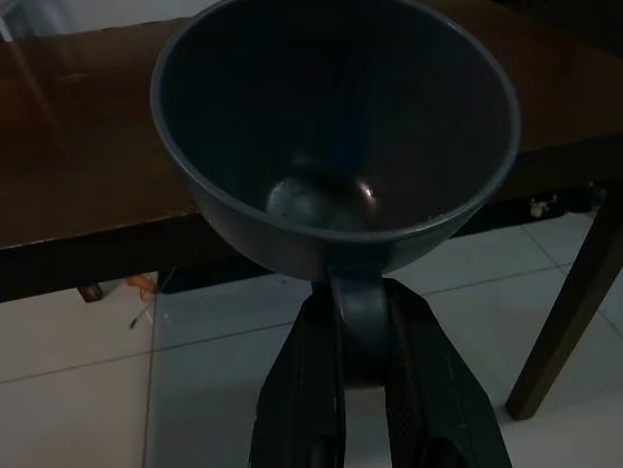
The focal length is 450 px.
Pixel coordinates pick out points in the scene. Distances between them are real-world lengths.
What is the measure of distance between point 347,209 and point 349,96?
0.039 m

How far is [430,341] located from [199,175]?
5.3cm

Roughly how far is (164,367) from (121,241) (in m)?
0.772

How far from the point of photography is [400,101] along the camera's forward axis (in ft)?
0.463

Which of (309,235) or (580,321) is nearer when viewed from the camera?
(309,235)

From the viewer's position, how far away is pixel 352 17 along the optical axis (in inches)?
4.99

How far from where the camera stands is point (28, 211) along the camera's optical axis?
1.250ft

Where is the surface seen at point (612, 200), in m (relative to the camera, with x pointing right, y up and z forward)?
(0.359, 0.040, 0.536)

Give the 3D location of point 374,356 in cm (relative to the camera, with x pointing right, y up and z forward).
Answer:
(1.2, -2.4, 8.6)

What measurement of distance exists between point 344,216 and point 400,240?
0.071m

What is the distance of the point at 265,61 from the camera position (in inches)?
5.04

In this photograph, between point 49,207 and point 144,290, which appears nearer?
point 49,207

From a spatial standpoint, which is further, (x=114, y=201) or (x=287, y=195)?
(x=114, y=201)

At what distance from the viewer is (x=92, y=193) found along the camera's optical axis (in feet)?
1.300

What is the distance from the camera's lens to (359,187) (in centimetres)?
16.4

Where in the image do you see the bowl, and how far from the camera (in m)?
[334,119], 0.156 m

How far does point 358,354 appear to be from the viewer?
0.086 metres

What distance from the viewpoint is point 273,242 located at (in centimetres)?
8.9
